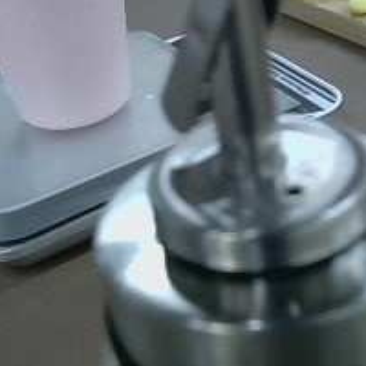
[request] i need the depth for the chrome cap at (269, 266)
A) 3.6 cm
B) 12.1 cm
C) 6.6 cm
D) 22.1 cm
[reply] B)
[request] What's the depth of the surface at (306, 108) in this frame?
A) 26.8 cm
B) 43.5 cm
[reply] B)
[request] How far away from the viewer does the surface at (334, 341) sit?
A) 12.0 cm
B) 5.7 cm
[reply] A)
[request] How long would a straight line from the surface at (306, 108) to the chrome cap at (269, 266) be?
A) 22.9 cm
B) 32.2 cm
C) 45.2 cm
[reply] B)
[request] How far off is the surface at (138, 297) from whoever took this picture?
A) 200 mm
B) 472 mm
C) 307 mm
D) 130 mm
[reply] D)
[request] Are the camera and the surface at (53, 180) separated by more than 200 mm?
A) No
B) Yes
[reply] B)
